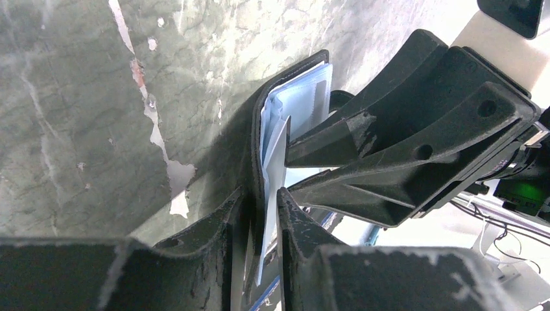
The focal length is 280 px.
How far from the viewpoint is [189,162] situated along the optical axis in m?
0.143

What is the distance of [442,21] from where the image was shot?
52.0 cm

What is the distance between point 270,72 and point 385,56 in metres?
0.220

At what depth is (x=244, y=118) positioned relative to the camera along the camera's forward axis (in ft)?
0.545

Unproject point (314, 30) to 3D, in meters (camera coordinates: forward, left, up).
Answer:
(0.191, -0.028, 0.087)

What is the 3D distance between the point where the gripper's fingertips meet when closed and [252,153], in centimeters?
2.0

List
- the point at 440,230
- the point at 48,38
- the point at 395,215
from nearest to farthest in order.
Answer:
the point at 48,38 < the point at 395,215 < the point at 440,230

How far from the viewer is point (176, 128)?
0.424 feet

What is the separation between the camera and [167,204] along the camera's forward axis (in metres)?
0.142

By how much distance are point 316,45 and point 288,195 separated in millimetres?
124

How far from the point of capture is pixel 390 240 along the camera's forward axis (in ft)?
3.044

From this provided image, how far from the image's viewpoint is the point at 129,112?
0.109 meters

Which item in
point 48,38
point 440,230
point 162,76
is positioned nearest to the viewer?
point 48,38

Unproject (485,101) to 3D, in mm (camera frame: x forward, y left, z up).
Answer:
(130, -99, 26)

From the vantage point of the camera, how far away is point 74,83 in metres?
0.090

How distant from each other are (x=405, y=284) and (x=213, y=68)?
12.5 centimetres

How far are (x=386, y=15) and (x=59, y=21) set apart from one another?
0.957 feet

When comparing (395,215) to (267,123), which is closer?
(267,123)

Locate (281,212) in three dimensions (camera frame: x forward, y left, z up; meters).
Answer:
(0.104, -0.003, -0.021)

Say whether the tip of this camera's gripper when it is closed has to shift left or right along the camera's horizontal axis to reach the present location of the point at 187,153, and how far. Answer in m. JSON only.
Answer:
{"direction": "left", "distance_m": 0.038}

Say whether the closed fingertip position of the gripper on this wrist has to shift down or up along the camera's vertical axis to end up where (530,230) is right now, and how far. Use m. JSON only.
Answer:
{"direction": "down", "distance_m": 0.165}

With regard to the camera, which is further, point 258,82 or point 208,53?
point 258,82

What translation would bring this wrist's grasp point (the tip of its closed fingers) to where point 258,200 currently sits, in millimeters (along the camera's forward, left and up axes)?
(0, 2, -6)

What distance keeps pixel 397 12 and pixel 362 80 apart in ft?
0.298

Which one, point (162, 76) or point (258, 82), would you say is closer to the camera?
point (162, 76)

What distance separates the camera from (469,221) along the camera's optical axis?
0.935 metres

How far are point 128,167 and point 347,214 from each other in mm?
129
